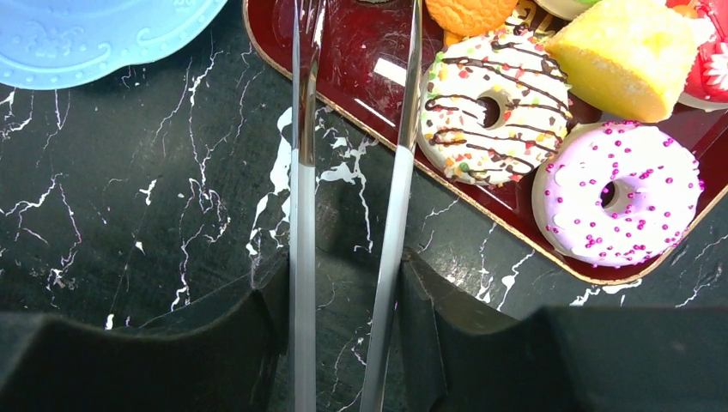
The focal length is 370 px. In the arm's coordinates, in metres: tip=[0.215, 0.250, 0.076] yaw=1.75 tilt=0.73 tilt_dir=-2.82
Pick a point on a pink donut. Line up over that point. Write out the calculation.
Pink donut: at (625, 154)
Spot straight below the gripper: (362, 224)
Gap right in the image ≈ 0.117 m
Gap up in the image ≈ 0.040 m
Image right, in the arm's axes = (cos(yaw), sin(yaw)) = (cos(1.75), sin(1.75)) = (-0.178, 0.984)
Image up, in the arm's axes = (-sin(yaw), cos(yaw)) = (-0.984, -0.178)
Move = gap right × image right + gap up × image up = 0.117 × (-0.178, 0.984) + 0.040 × (-0.984, -0.178) = (-0.060, 0.108) m
Goal = tip + move = (0.215, 0.250) + (-0.060, 0.108) = (0.155, 0.358) m
Distance to move = √((-0.060)² + 0.108²) = 0.124 m
Lined up before the move (within 0.02 m)? 0.124 ≥ 0.02, so no
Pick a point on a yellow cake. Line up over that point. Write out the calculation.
Yellow cake: at (622, 51)
Spot straight below the gripper: (362, 224)
Gap right in the image ≈ 0.100 m
Gap up in the image ≈ 0.077 m
Image right, in the arm's axes = (cos(yaw), sin(yaw)) = (cos(1.75), sin(1.75)) = (-0.178, 0.984)
Image up, in the arm's axes = (-sin(yaw), cos(yaw)) = (-0.984, -0.178)
Move = gap right × image right + gap up × image up = 0.100 × (-0.178, 0.984) + 0.077 × (-0.984, -0.178) = (-0.094, 0.085) m
Goal = tip + move = (0.215, 0.250) + (-0.094, 0.085) = (0.121, 0.335) m
Distance to move = √((-0.094)² + 0.085²) = 0.127 m
Lined up before the move (within 0.02 m)? 0.127 ≥ 0.02, so no
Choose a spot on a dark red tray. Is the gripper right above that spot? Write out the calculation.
Dark red tray: at (367, 27)
Spot straight below the gripper: (362, 224)
Gap right in the image ≈ 0.002 m
Gap up in the image ≈ 0.103 m
Image right, in the arm's axes = (cos(yaw), sin(yaw)) = (cos(1.75), sin(1.75)) = (-0.178, 0.984)
Image up, in the arm's axes = (-sin(yaw), cos(yaw)) = (-0.984, -0.178)
Move = gap right × image right + gap up × image up = 0.002 × (-0.178, 0.984) + 0.103 × (-0.984, -0.178) = (-0.102, -0.016) m
Goal = tip + move = (0.215, 0.250) + (-0.102, -0.016) = (0.113, 0.234) m
Distance to move = √((-0.102)² + (-0.016)²) = 0.103 m
Lined up (within 0.02 m)? 0.103 ≥ 0.02, so no
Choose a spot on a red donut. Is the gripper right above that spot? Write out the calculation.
Red donut: at (704, 96)
Spot straight below the gripper: (362, 224)
Gap right in the image ≈ 0.152 m
Gap up in the image ≈ 0.065 m
Image right, in the arm's axes = (cos(yaw), sin(yaw)) = (cos(1.75), sin(1.75)) = (-0.178, 0.984)
Image up, in the arm's axes = (-sin(yaw), cos(yaw)) = (-0.984, -0.178)
Move = gap right × image right + gap up × image up = 0.152 × (-0.178, 0.984) + 0.065 × (-0.984, -0.178) = (-0.091, 0.138) m
Goal = tip + move = (0.215, 0.250) + (-0.091, 0.138) = (0.124, 0.388) m
Distance to move = √((-0.091)² + 0.138²) = 0.165 m
Lined up (within 0.02 m)? 0.165 ≥ 0.02, so no
